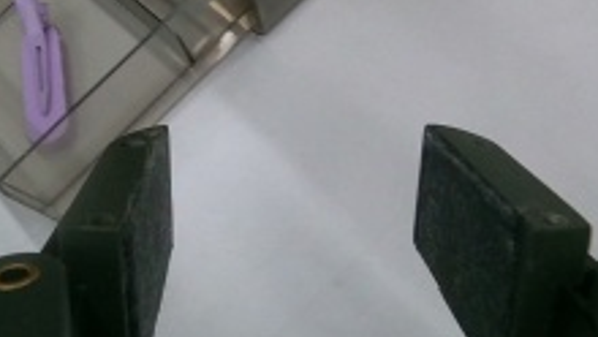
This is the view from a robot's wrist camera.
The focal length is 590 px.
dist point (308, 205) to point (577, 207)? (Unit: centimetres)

7.2 cm

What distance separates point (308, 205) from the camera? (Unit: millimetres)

171 mm

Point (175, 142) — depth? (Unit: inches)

7.2 in

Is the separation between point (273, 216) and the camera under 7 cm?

No

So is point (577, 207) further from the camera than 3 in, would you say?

Yes

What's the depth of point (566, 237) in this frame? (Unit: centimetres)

7.2 cm

